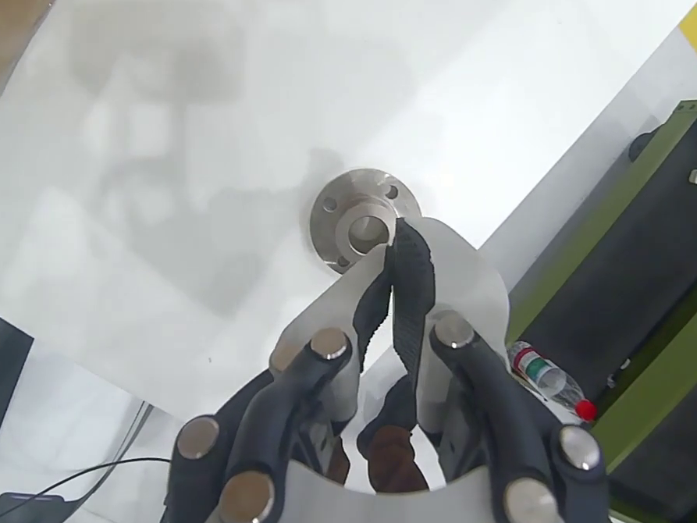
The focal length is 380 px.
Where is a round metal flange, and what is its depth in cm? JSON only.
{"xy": [357, 211], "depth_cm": 17.2}
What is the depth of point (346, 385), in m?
0.086
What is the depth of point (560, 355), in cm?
83.7
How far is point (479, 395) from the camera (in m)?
0.075
